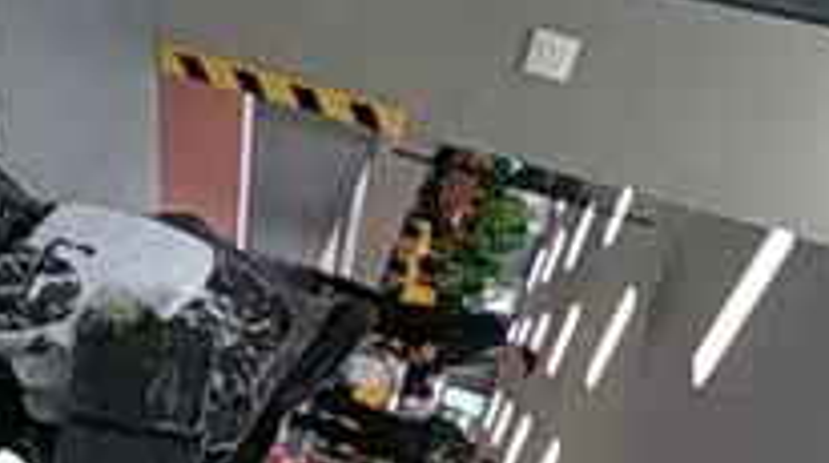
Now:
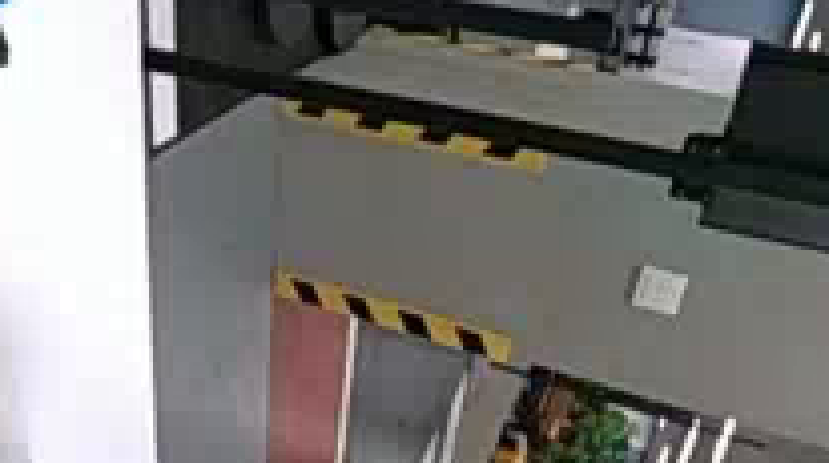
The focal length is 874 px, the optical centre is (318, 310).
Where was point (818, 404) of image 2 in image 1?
[698, 168]
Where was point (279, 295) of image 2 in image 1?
[166, 72]
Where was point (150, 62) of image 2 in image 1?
out of view
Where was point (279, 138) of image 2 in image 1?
out of view
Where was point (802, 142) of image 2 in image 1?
out of view
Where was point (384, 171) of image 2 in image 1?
out of view
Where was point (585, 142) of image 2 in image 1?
out of view
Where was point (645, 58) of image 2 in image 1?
out of view
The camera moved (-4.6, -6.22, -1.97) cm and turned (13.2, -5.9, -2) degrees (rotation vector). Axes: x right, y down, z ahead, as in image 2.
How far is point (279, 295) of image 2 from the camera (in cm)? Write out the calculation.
Same point in image 1: (166, 72)
Lens distortion: small
With the camera's turn undone = (166, 72) rotated by (-13.2, 5.9, 2) degrees = (266, 277)
Shift in y = 277 - 295 = -18 px
Pixels from centre = 277 - 310 = -33 px
Depth = (focal length × move down - pixels from centre × move ahead) / shift = (874 × (-6.22) - (-33) × (-1.97)) / (-18) = (-5436.28 - 65.01) / (-18) = -5501.29 / (-18) = 305.6 cm
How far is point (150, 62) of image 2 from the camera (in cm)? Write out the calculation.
Same point in image 1: out of view, so can't triangulate
Depth by eye ≈ 180.2 cm
